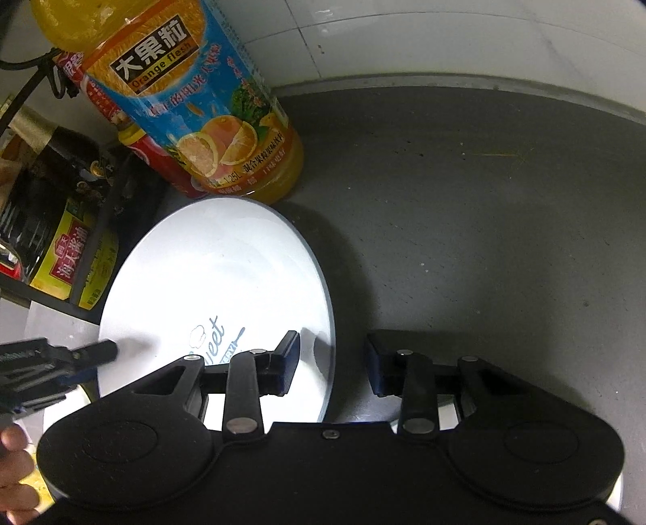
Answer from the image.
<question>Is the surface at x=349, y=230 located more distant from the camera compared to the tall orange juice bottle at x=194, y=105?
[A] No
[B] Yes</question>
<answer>[B] Yes</answer>
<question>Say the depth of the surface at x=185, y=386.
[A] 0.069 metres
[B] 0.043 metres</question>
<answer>[A] 0.069 metres</answer>
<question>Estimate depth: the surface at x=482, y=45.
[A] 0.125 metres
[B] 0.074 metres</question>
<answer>[A] 0.125 metres</answer>
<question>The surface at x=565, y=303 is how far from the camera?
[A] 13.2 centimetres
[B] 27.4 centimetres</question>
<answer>[A] 13.2 centimetres</answer>
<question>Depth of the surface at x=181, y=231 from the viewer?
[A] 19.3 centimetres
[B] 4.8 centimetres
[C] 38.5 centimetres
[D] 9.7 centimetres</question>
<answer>[A] 19.3 centimetres</answer>
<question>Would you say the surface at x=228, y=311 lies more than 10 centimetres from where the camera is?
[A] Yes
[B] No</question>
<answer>[A] Yes</answer>
